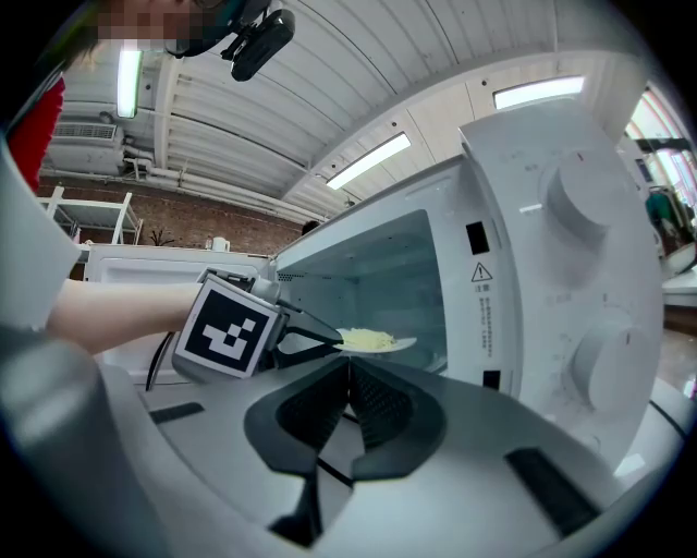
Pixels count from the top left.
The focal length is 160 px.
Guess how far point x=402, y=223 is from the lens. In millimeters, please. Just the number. 123
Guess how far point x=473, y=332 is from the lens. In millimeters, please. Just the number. 79
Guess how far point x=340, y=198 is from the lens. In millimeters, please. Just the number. 2346
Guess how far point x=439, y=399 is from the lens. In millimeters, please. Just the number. 53
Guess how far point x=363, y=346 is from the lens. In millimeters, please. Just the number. 195
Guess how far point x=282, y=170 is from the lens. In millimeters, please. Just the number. 1649
